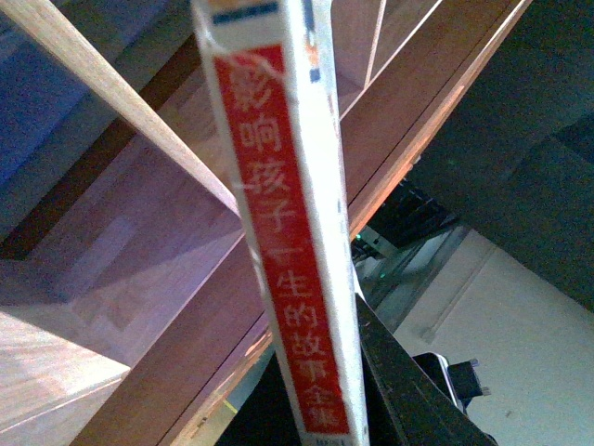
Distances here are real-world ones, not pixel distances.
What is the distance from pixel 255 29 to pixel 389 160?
2.726 ft

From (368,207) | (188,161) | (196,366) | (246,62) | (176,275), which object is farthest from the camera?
(368,207)

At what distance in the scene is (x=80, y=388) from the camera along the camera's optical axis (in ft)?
1.654

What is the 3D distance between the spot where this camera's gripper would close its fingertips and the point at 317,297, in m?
0.049

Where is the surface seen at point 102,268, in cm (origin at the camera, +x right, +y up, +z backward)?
(-35.3, -7.5, -66.9)

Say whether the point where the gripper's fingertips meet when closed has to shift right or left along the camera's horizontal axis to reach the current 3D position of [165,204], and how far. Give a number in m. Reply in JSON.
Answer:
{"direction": "left", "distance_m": 0.250}

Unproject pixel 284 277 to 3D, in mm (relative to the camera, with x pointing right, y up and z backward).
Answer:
(-2, -7, -53)

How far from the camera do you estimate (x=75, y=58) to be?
0.187 meters

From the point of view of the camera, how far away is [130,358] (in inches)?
25.35

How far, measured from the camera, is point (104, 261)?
67.1cm

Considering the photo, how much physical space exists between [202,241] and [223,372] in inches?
11.94

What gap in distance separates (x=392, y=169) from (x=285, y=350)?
0.864m

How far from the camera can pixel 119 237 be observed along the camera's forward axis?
67.6 centimetres

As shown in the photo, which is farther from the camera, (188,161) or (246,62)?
(188,161)

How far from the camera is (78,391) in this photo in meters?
0.501

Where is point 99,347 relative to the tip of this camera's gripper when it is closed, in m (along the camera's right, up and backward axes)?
(-0.342, -0.182, -0.520)

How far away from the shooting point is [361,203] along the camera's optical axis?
0.818 meters

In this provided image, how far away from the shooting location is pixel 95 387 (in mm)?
538

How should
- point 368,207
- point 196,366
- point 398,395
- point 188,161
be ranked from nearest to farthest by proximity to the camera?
point 398,395, point 188,161, point 196,366, point 368,207

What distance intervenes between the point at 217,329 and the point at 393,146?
1.845 ft

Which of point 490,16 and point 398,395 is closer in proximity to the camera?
point 398,395

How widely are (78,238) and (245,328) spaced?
1.220ft

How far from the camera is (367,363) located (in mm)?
72

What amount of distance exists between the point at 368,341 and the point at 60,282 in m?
0.747

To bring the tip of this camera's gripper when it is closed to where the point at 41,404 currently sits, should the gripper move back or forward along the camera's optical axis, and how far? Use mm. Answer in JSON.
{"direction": "forward", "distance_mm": 333}

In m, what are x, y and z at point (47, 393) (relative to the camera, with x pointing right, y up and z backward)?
(-0.307, -0.205, -0.452)

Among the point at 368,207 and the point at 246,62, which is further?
the point at 368,207
